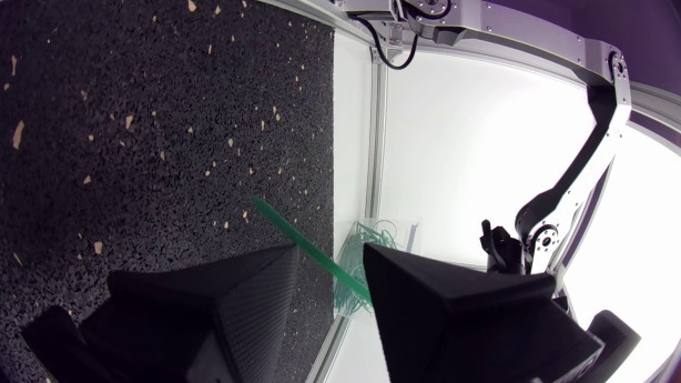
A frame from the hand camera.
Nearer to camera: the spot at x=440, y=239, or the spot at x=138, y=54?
the spot at x=138, y=54
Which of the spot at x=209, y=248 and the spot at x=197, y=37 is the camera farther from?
the spot at x=209, y=248
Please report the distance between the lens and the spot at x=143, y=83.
approx. 3.2 inches
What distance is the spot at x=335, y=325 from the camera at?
approx. 24.7 inches
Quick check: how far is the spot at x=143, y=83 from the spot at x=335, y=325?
approx. 27.2 inches
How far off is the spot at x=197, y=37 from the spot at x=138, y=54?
approx. 1.6 inches
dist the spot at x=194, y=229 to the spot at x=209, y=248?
approx. 0.8 inches
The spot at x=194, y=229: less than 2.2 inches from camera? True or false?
false
